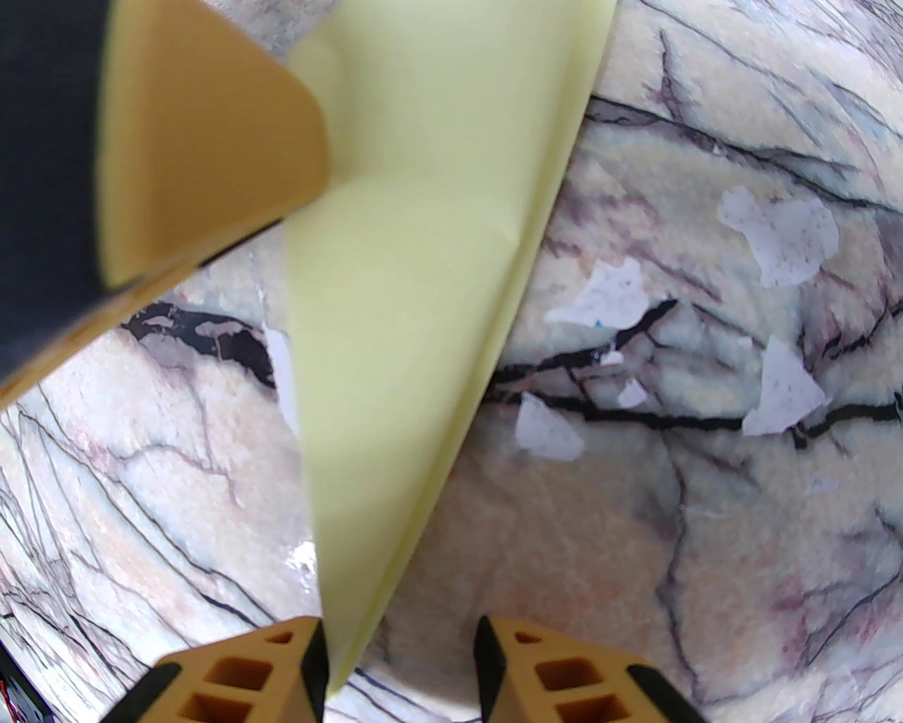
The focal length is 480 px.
In the image from the wrist camera, what shift lines the gripper up on the paper at (453,106)? Report lengths in centimetres. right: 0.8, up: 9.3
Measured only along the gripper's pointing direction, how far away from the fingertips is the paper at (453,106)? Report lengths in centimetres. Digits only. 5.7
